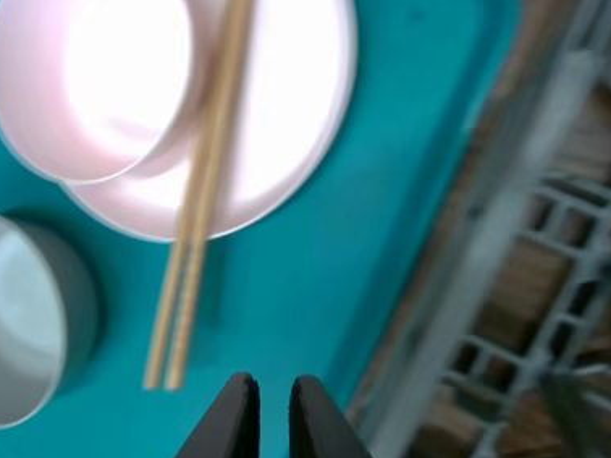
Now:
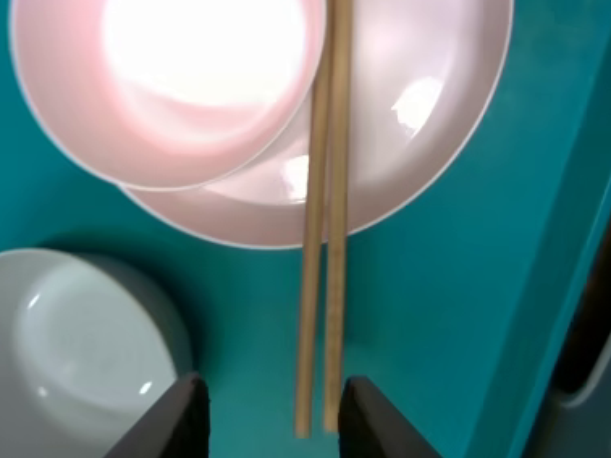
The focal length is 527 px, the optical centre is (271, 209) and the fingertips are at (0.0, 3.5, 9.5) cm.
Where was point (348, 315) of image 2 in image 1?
[203, 302]
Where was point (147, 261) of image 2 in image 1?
[77, 237]
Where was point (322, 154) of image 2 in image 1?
[197, 173]
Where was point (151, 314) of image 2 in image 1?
[56, 276]
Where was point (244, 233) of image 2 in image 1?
[143, 226]
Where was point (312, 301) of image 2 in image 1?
[173, 285]
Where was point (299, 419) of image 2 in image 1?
[150, 374]
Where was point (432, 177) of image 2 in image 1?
[276, 201]
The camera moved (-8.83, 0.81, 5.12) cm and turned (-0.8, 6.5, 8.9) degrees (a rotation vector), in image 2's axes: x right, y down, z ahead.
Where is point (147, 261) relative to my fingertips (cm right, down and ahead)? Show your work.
Same point in image 1: (77, 237)
Lens distortion: small
Corrected for the turn = (77, 237) rotated by (0.8, -6.5, -8.9) degrees = (13, 267)
Parallax in x = 13 - 147 = -134 px
Pixels from centre = 13 - 271 = -258 px
Depth = (focal length * move right - pixels from centre * move ahead) / parallax = (527 * (-8.83) - (-258) * 5.12) / (-134) = (-4653.41 - (-1320.96)) / (-134) = -3332.45 / (-134) = 24.9 cm
Right of the camera = (x - centre x) * depth / focal length = (147 - 271) * 24.9 / 527 = -5.9 cm
Down from the camera = (y - centre y) * depth / focal length = (261 - 209) * 24.9 / 527 = 2.5 cm
From the fingertips = (right, down, depth) - fingertips = (-5.9, 2.5, 24.9) - (0.0, 3.5, 9.5) = (-5.9, -1.0, 15.4) cm
Would the fingertips close on that exact spot? no
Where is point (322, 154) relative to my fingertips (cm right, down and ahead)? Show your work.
Same point in image 1: (197, 173)
Lens distortion: small
Corrected for the turn = (197, 173) rotated by (0.8, -6.5, -8.9) degrees = (129, 182)
Parallax in x = 129 - 322 = -193 px
Pixels from centre = 129 - 271 = -142 px
Depth = (focal length * move right - pixels from centre * move ahead) / parallax = (527 * (-8.83) - (-142) * 5.12) / (-193) = (-4653.41 - (-727.04)) / (-193) = -3926.37 / (-193) = 20.3 cm
Right of the camera = (x - centre x) * depth / focal length = (322 - 271) * 20.3 / 527 = 2.0 cm
Down from the camera = (y - centre y) * depth / focal length = (154 - 209) * 20.3 / 527 = -2.1 cm
From the fingertips = (right, down, depth) - fingertips = (2.0, -2.1, 20.3) - (0.0, 3.5, 9.5) = (2.0, -5.6, 10.8) cm
Would the fingertips close on that exact spot? no
